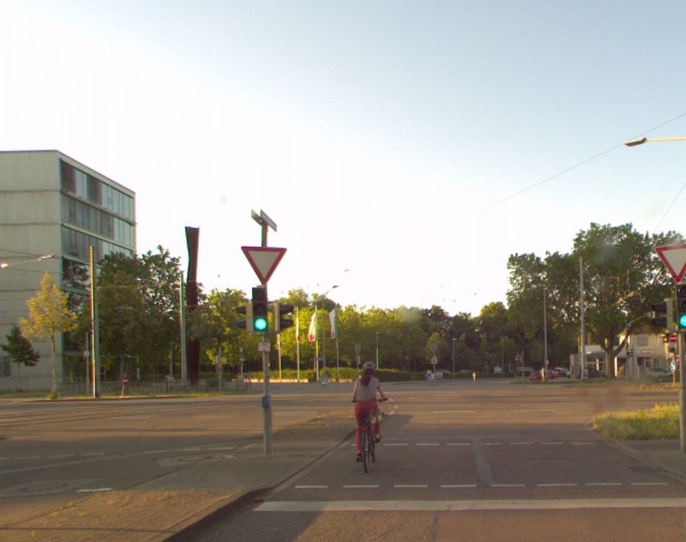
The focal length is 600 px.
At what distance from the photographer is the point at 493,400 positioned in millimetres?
25653

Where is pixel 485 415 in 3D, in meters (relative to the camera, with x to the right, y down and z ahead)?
(4.76, 4.72, 19.19)

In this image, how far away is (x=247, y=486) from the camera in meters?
8.15

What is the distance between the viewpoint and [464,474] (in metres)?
8.67

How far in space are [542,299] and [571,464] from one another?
54787 millimetres

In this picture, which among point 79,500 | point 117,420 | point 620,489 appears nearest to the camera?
point 620,489

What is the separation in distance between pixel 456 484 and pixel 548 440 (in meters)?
5.15

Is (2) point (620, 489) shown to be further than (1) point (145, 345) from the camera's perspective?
No

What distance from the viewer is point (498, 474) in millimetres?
8565

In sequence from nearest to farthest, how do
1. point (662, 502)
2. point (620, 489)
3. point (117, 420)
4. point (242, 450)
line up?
1. point (662, 502)
2. point (620, 489)
3. point (242, 450)
4. point (117, 420)

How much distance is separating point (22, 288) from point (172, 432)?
64.1m

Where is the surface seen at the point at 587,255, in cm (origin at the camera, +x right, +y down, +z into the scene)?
(2470, -180, 5803)

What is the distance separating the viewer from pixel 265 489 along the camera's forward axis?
8.11 meters

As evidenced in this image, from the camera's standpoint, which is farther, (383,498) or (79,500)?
(79,500)

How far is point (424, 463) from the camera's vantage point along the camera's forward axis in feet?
32.6

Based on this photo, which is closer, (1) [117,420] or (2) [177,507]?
(2) [177,507]

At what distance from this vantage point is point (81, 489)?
9.24 metres

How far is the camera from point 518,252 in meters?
64.1

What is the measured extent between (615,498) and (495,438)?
6.55m

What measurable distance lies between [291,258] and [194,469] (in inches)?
166

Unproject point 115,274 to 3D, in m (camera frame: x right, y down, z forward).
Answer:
(-21.85, 0.85, 66.10)

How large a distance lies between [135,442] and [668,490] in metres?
13.1

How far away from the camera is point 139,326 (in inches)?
2467
